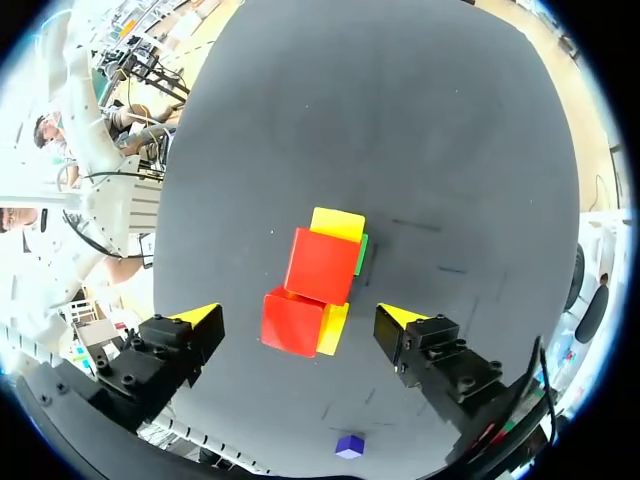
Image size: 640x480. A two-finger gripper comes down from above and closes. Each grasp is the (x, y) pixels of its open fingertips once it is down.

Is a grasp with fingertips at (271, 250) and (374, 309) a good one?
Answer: Yes

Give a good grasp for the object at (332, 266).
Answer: [[277, 263], [361, 306]]

